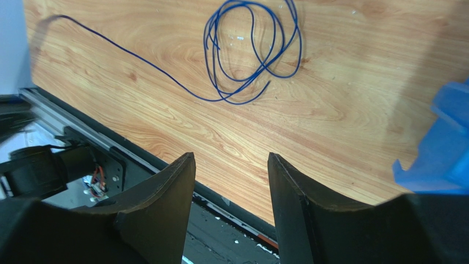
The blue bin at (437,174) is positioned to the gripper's right.
